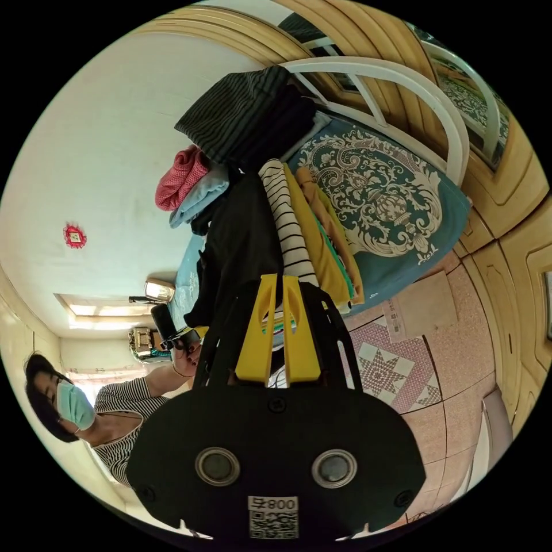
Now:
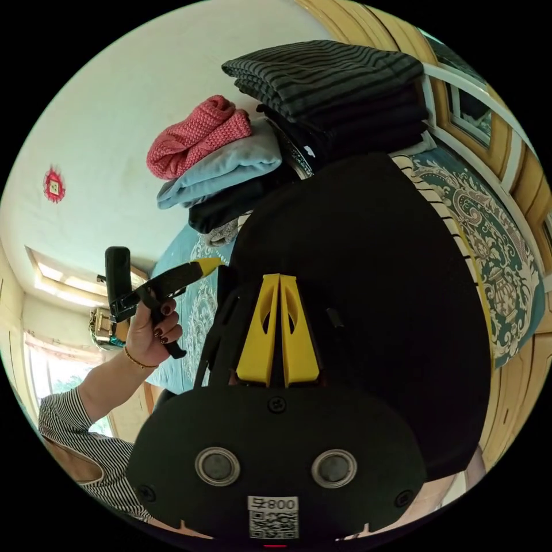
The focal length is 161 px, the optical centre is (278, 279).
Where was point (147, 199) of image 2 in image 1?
[159, 224]
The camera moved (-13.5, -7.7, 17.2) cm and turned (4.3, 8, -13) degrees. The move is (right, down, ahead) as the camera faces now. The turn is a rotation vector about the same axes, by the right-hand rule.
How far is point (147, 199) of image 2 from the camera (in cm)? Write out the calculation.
Same point in image 1: (159, 224)
Lens distortion: too large to triangulate
Depth ~ 56.6 cm
